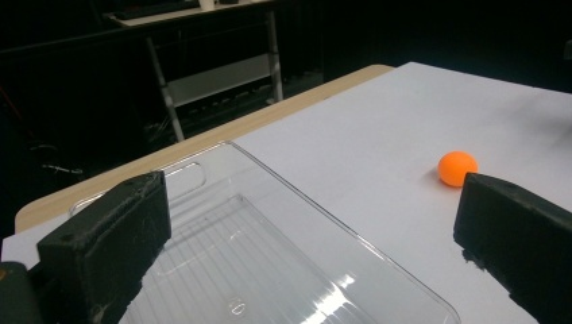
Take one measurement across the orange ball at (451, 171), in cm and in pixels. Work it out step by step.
Physical span ≈ 4.0 cm
Opposite edges: (442, 181), (468, 155)
Span in pixels = sqrt((468 - 442)^2 + (181 - 155)^2) = 37 px
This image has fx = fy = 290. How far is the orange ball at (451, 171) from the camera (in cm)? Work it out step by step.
Depth = focal length * physical span / span in pixels = 290 * 4.0 / 37 = 31.4 cm
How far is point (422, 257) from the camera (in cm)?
27.4
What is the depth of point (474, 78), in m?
0.599
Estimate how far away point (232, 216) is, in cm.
33.7
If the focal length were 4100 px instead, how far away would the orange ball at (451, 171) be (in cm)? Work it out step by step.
Depth = focal length * physical span / span in pixels = 4100 * 4.0 / 37 = 443.2 cm
